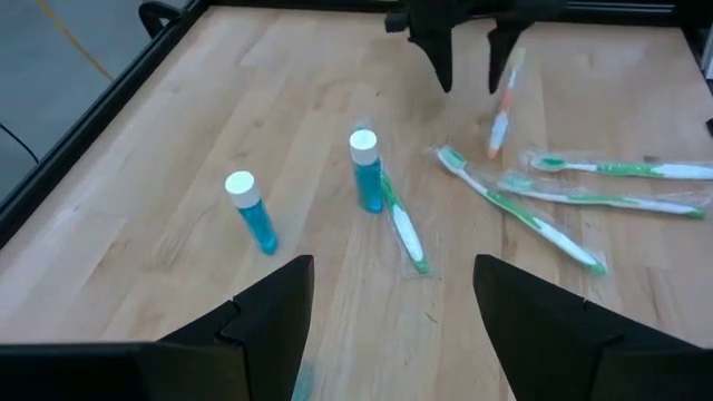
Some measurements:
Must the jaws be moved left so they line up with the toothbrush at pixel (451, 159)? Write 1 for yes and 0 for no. 0
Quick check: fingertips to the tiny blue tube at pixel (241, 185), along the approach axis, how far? 16.5 cm in the pointing direction.
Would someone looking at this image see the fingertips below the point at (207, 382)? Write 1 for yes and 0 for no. 0.
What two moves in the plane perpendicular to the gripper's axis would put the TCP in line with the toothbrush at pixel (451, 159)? The sideways and vertical offset from the gripper's axis to the toothbrush at pixel (451, 159) is 8.7 cm right and 3.1 cm down.
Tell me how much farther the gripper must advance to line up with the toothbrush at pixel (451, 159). Something like 28.1 cm.
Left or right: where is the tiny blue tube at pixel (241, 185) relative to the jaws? I'm going with left.
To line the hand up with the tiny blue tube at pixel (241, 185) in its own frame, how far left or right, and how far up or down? The gripper should go 10.0 cm left and 2.4 cm down.
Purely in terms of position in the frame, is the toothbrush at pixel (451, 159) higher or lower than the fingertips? In the frame, the toothbrush at pixel (451, 159) appears higher than the fingertips.
